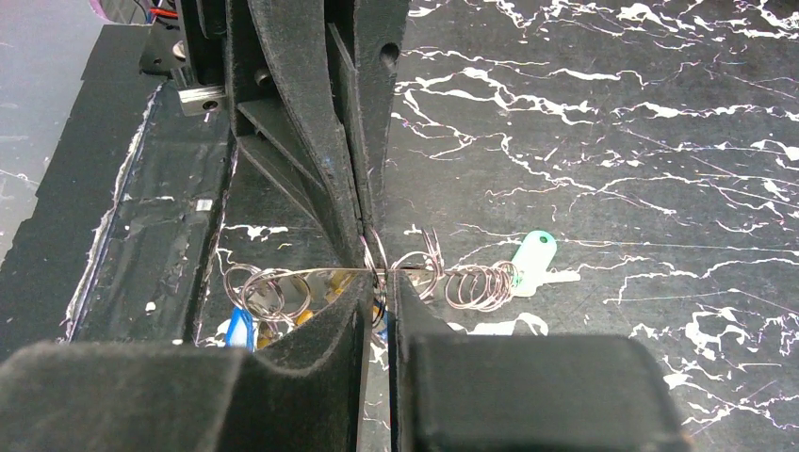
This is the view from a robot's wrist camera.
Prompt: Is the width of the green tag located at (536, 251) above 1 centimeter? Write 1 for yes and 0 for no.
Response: 1

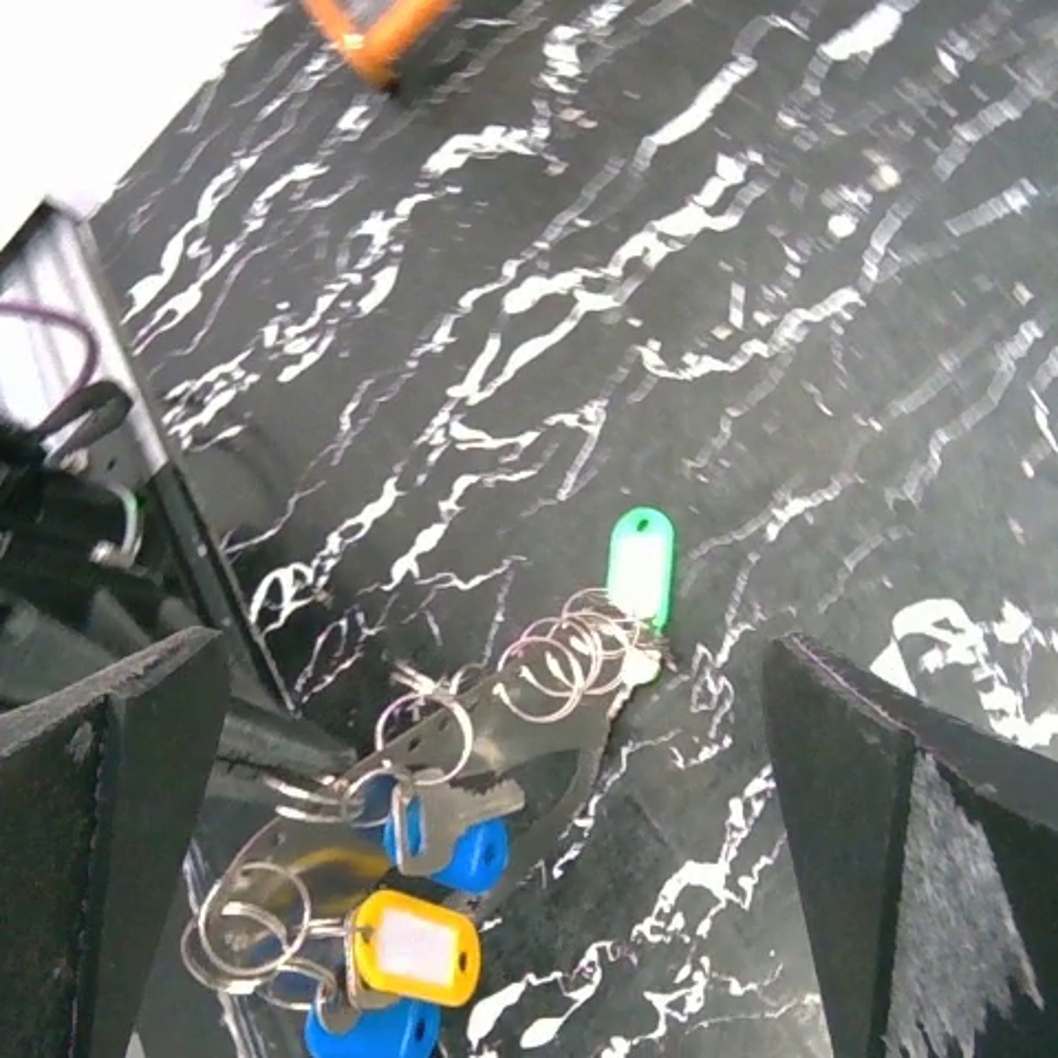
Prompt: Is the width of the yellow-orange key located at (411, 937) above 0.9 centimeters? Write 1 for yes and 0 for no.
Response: 1

